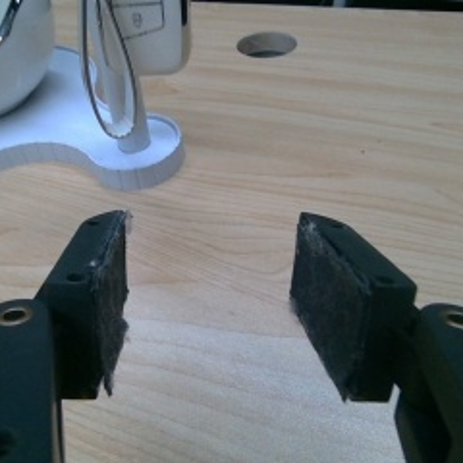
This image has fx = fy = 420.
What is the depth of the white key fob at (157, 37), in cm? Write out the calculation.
Actual span ≈ 2.7 cm
Edge pixels: (124, 37), (188, 37)
Apparent span = 188 - 124 = 64 px
Depth = focal length * actual span / apparent span = 420 * 2.7 / 64 = 17.7 cm
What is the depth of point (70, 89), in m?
0.313
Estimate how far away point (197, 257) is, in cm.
20.7
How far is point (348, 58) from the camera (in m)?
0.321
